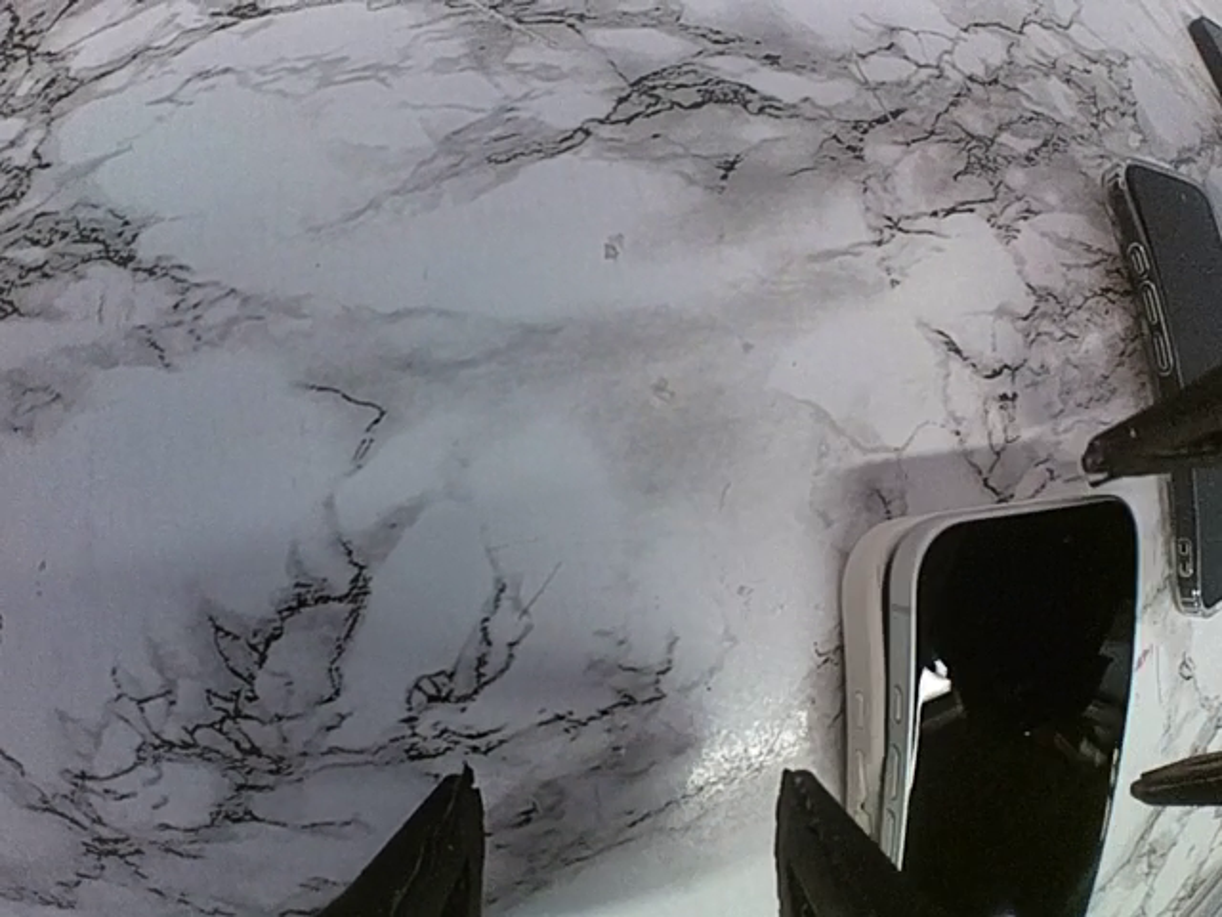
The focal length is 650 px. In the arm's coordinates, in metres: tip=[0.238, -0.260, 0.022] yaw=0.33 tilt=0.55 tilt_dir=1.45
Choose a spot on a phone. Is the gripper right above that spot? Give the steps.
Phone: at (1165, 268)
Spot straight below the gripper: (607, 771)
Offset right in the image ≈ 0.180 m
Offset up in the image ≈ 0.119 m
Image right, in the arm's axes = (cos(yaw), sin(yaw)) = (cos(0.33), sin(0.33)) = (0.946, 0.324)
Image up, in the arm's axes = (-sin(yaw), cos(yaw)) = (-0.324, 0.946)
Move = offset right * image right + offset up * image up = 0.180 * (0.946, 0.324) + 0.119 * (-0.324, 0.946) = (0.132, 0.171) m
Goal = tip + move = (0.238, -0.260) + (0.132, 0.171) = (0.370, -0.089) m
Length of the move = sqrt(0.132^2 + 0.171^2) = 0.216 m
Lined up (within 0.02 m)? 0.216 >= 0.02, so no
